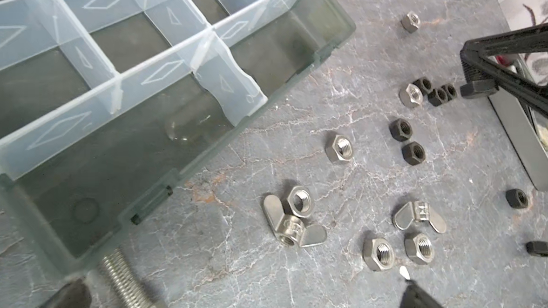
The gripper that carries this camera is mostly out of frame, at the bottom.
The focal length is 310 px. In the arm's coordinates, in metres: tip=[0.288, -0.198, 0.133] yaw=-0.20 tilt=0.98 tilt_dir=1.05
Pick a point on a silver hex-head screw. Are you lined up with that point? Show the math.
Silver hex-head screw: at (131, 298)
Where the gripper would land if lowered vertically: (156, 289)
Offset right in the picture ≈ -0.017 m
Offset up in the picture ≈ -0.003 m
Picture right, in the arm's axes = (cos(yaw), sin(yaw)) = (cos(-0.20), sin(-0.20)) = (0.980, -0.199)
Picture up, in the arm's axes = (-sin(yaw), cos(yaw)) = (0.199, 0.980)
Move = offset right × picture right + offset up × picture up = -0.017 × (0.980, -0.199) + (-0.003) × (0.199, 0.980) = (-0.017, 0.000) m
New position = tip + move = (0.288, -0.198) + (-0.017, 0.000) = (0.271, -0.198) m
Distance to move = √((-0.017)² + 0.000²) = 0.017 m
Lined up (within 0.02 m)? 0.017 < 0.02, so yes
